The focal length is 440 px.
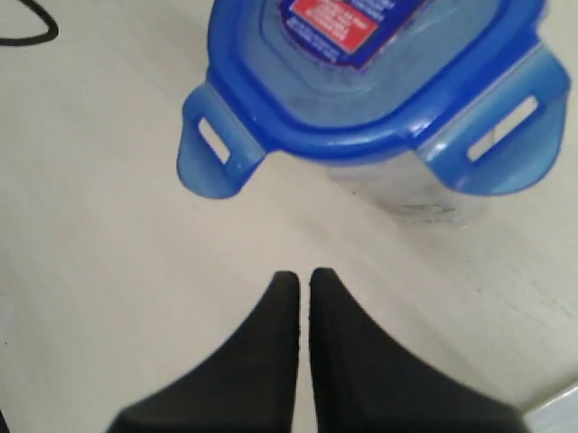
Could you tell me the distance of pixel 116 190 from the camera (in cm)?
37.1

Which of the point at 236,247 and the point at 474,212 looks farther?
the point at 236,247

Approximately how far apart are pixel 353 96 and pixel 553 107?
1.78 inches

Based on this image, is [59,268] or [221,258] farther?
[59,268]

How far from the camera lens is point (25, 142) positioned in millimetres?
435

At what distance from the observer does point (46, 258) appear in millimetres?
385

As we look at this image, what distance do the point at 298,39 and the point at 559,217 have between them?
0.189m

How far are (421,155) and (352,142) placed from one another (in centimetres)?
1.6

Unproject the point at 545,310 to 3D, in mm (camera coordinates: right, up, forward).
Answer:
(131, -57, 229)

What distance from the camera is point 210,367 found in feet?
0.229

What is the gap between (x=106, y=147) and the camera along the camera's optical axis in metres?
0.388

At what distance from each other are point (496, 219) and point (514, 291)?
0.039m

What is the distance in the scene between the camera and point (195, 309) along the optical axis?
1.025 ft

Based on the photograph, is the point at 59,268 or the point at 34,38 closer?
the point at 59,268

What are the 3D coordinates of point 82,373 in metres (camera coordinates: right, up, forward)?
(-0.155, -0.133, 0.340)

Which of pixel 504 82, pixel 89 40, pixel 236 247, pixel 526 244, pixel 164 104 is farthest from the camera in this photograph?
pixel 89 40

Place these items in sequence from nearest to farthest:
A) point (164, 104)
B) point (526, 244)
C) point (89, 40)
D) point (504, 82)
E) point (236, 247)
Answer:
point (504, 82) → point (526, 244) → point (236, 247) → point (164, 104) → point (89, 40)

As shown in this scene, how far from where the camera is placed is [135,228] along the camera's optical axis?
1.157 feet

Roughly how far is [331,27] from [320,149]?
0.108ft

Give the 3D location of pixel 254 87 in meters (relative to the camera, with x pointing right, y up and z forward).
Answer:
(-0.009, 0.030, 0.122)

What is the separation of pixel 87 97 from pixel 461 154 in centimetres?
39.2

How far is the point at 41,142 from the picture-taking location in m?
0.426

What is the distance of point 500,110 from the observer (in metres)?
0.102
